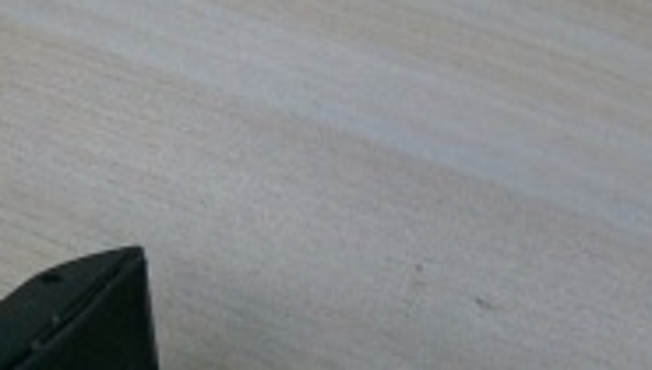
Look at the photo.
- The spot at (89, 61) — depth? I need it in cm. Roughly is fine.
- 13 cm.
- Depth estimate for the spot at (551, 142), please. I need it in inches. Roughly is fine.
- 5 in.
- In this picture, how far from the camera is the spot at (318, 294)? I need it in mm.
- 108 mm.
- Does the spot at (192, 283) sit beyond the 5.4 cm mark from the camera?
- Yep.
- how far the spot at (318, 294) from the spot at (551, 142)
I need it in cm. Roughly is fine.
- 4 cm.
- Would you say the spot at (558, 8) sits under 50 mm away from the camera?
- Nope.
